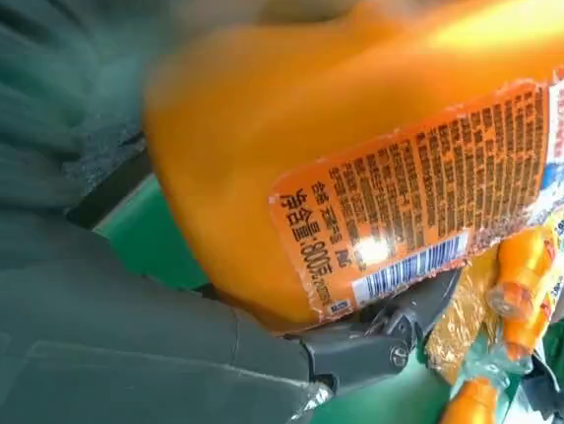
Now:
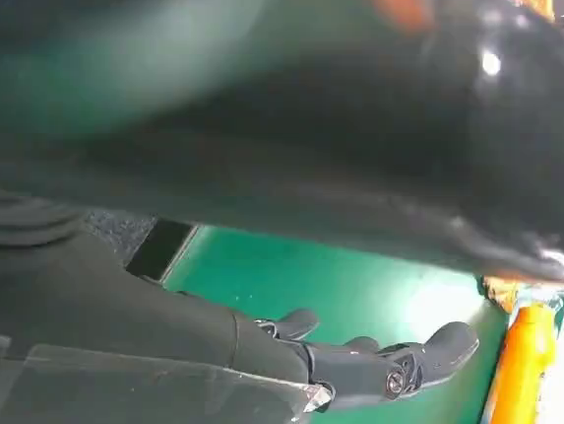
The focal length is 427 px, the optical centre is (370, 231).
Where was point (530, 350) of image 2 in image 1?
out of view
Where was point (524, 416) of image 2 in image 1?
out of view
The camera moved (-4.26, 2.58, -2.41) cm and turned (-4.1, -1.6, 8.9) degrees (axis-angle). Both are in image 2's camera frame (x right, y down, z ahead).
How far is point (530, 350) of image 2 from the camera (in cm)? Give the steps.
Same point in image 1: out of view, so can't triangulate
Depth by eye ~ 53.6 cm
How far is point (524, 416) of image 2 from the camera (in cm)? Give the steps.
Same point in image 1: out of view, so can't triangulate
Depth by eye ~ 50.0 cm
